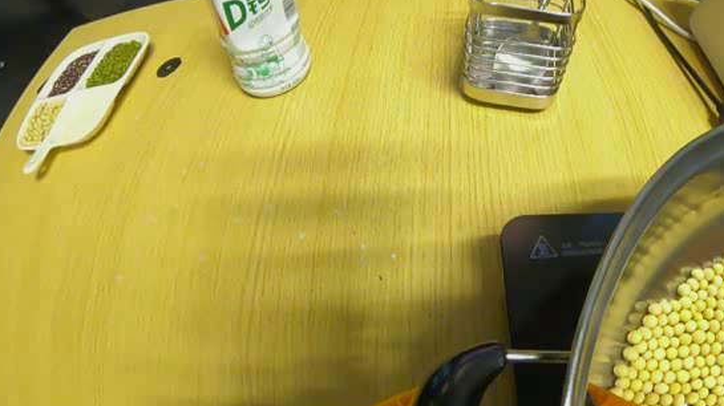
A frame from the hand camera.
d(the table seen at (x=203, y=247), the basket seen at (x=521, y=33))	26 cm
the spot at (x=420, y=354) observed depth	22 cm
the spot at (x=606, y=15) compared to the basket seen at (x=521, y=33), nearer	The basket seen at (x=521, y=33)
